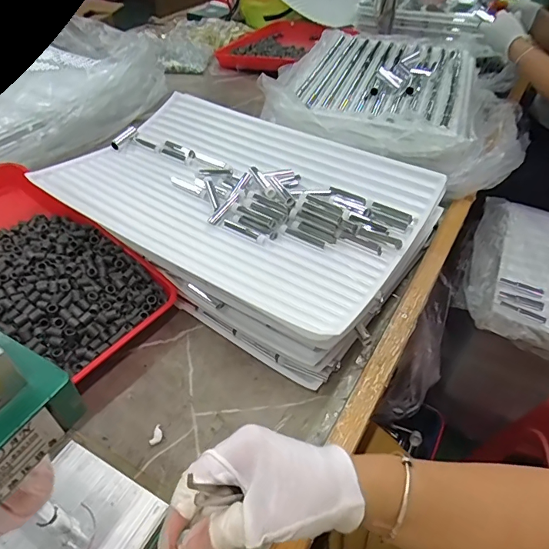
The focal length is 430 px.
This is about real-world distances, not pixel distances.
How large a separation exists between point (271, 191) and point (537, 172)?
2.780 feet

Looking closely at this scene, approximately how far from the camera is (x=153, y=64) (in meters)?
1.06

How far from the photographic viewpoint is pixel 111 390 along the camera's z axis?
496mm

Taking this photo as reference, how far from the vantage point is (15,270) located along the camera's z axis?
0.56 meters

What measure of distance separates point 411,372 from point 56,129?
0.83 m

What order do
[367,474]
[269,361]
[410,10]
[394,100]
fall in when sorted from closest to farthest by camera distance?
1. [367,474]
2. [269,361]
3. [394,100]
4. [410,10]

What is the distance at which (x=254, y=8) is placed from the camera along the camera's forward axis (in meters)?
1.47

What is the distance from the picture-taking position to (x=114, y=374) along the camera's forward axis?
1.663ft

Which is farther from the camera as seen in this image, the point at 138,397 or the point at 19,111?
the point at 19,111

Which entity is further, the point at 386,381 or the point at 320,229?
the point at 320,229

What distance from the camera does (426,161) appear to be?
0.69 m

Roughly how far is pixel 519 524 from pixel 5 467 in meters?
0.32

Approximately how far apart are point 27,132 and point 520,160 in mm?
907

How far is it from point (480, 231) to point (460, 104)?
0.28 metres

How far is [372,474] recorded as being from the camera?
0.31m

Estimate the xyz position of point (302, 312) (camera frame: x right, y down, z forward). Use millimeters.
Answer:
(29, 39, 437)

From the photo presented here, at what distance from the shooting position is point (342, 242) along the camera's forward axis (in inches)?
21.15

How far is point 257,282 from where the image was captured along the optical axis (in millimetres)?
473

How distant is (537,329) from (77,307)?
75.9cm

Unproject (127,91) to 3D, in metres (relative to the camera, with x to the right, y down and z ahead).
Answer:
(-0.326, -0.405, 0.948)

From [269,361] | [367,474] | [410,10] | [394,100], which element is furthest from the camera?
[410,10]

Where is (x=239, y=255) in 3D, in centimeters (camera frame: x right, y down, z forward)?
(-4.2, -2.3, 51.2)

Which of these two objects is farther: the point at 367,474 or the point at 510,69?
the point at 510,69
